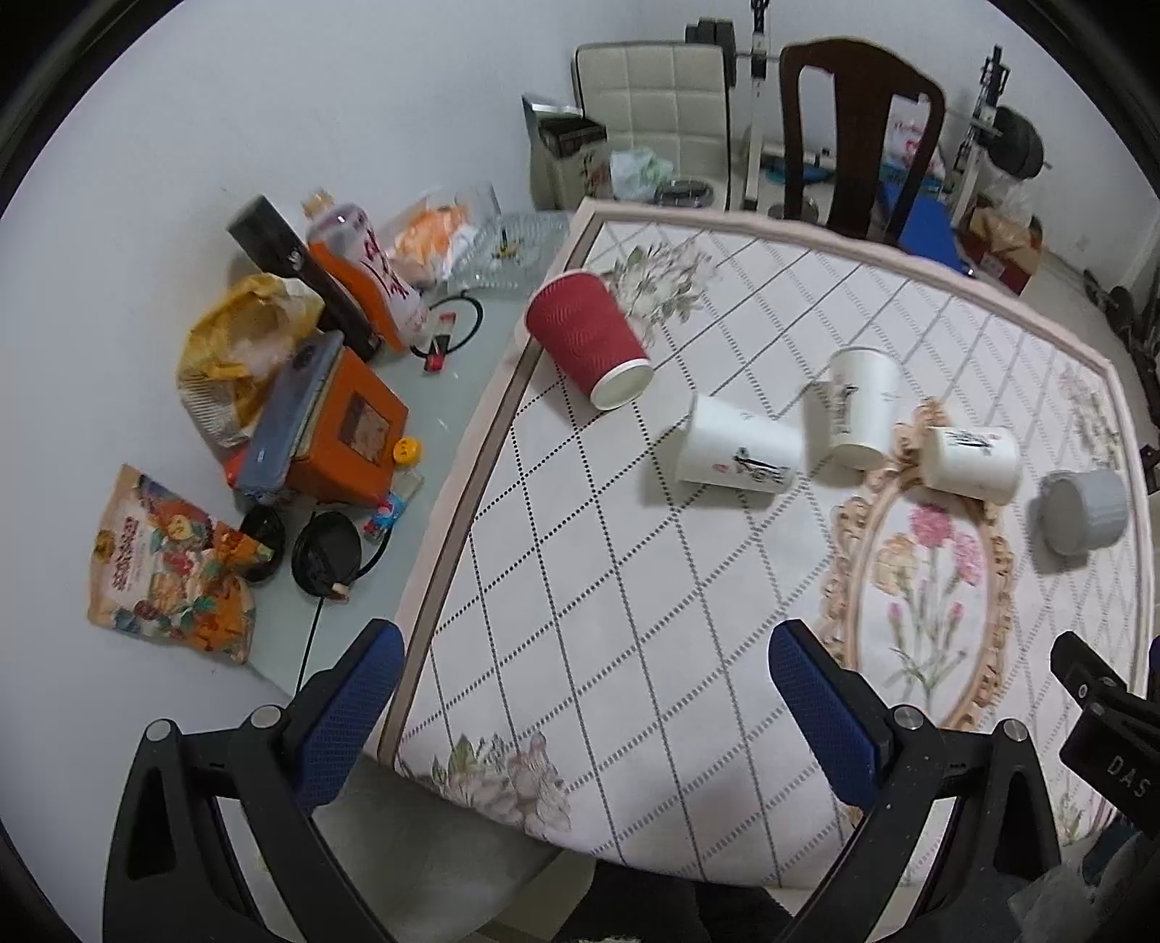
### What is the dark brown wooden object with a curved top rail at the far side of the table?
It is a wooden chair.

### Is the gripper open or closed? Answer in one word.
Open

### narrower than 100mm, the white printed cup @ (740, 452)?
Yes

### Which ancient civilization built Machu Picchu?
Machu Picchu was built by the Inca.

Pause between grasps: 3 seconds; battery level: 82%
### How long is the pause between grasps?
The pause between grasps is 3 seconds.

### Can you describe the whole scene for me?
Several paper cups, most of them white with a printed design and one red, lie on a table with a patterned cloth, along with a small grey ribbed object. To the left is a cluttered pale surface with bottles, bags and an orange box against a white wall. Chairs and weight-lifting equipment are in the background.

